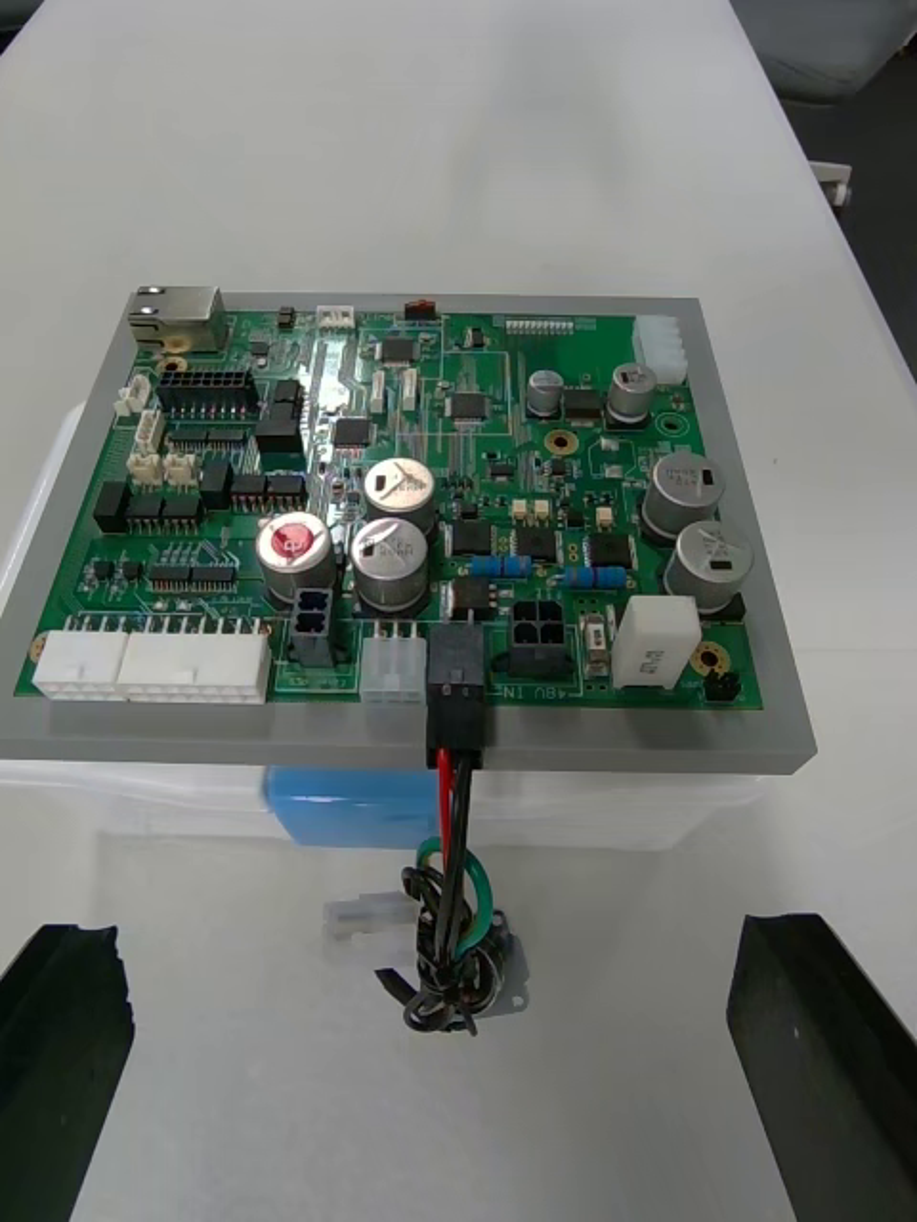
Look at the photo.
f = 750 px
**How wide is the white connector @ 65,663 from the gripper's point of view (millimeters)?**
18 millimeters

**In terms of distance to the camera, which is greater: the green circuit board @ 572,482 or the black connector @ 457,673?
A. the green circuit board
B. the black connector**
A. the green circuit board

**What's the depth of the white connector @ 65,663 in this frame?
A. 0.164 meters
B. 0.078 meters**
A. 0.164 meters

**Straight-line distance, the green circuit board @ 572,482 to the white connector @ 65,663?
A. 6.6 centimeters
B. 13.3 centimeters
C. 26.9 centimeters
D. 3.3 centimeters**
B. 13.3 centimeters

